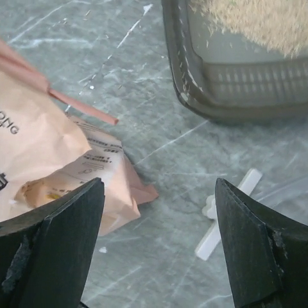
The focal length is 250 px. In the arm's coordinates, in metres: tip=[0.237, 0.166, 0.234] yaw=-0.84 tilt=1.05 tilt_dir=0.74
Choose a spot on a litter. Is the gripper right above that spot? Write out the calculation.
Litter: pixel (265, 22)
Going straight down, the gripper lands at: (166, 191)
Offset right in the picture ~ 0.158 m
Offset up in the picture ~ 0.268 m
Picture right, in the arm's axes = (cos(yaw), sin(yaw)) = (cos(-0.84), sin(-0.84)) = (0.667, -0.745)
Picture up, in the arm's axes = (-sin(yaw), cos(yaw)) = (0.745, 0.667)
Move = offset right * picture right + offset up * picture up = 0.158 * (0.667, -0.745) + 0.268 * (0.745, 0.667) = (0.305, 0.061) m
Target = tip + move = (0.237, 0.166) + (0.305, 0.061) = (0.542, 0.227) m
Length of the move = sqrt(0.305**2 + 0.061**2) = 0.311 m
Lined up (within 0.02 m)? 0.311 >= 0.02, so no
